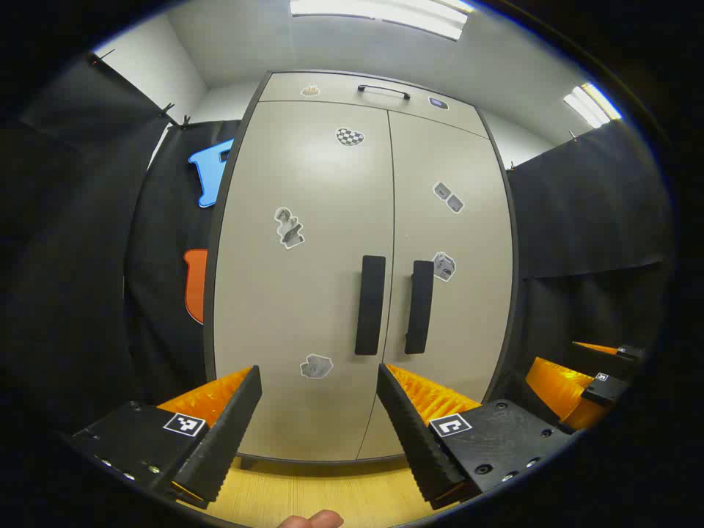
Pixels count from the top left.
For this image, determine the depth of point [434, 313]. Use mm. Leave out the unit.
326

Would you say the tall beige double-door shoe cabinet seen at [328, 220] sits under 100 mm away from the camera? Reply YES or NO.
NO

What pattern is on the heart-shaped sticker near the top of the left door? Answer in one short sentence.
It has a black-and-white checkered pattern.

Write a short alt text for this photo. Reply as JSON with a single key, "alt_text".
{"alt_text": "Wide-angle view from a gripper facing a closed beige two-door cabinet with dark handles and stickers, with black curtains on both sides."}

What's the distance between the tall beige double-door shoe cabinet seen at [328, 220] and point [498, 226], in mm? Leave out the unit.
299

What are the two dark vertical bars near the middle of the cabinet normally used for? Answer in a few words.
Pulling the doors open

